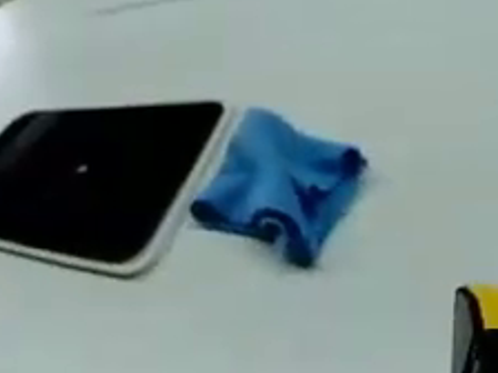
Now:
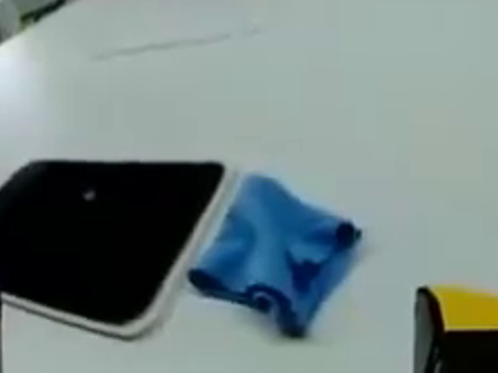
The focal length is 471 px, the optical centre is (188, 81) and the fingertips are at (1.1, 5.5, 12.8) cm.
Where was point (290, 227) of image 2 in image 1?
[294, 156]
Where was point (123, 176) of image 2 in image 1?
[119, 120]
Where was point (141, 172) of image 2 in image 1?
[137, 114]
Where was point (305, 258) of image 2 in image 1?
[312, 184]
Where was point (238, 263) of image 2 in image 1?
[242, 194]
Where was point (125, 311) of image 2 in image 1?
[124, 251]
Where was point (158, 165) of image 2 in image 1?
[155, 107]
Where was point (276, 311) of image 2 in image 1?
[284, 239]
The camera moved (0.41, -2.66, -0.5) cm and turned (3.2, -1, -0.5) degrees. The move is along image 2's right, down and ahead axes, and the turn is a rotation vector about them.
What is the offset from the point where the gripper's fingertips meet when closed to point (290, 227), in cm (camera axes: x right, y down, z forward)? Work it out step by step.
Match in image 1: (294, 156)
Lens distortion: too large to triangulate
Estimated depth ≈ 25.4 cm
Right of the camera ≈ 5.8 cm
Down from the camera ≈ 8.3 cm
Offset = (right, down, depth) - fingertips = (5.8, 8.3, 25.4) - (1.1, 5.5, 12.8) = (4.7, 2.8, 12.6) cm
Between the fingers? no
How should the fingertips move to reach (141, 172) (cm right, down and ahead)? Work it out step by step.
Match in image 1: (137, 114)
Lens distortion: small
Corrected for the turn = (137, 114) rotated by (-3.2, 1, 0.5) degrees = (145, 140)
Disparity in y = 140 - 172 = -32 px
Pixels from centre = 140 - 81 = 59 px
Depth = (focal length · move down - pixels from centre · move ahead) / disparity = (471 · (-2.66) - 59 · (-0.5)) / (-32) = (-1252.86 - (-29.5)) / (-32) = -1223.36 / (-32) = 38.2 cm
Right of the camera = (x - centre x) · depth / focal length = (141 - 188) · 38.2 / 471 = -3.8 cm
Down from the camera = (y - centre y) · depth / focal length = (172 - 81) · 38.2 / 471 = 7.4 cm
Offset = (right, down, depth) - fingertips = (-3.8, 7.4, 38.2) - (1.1, 5.5, 12.8) = (-4.9, 1.9, 25.4) cm
Between the fingers? no
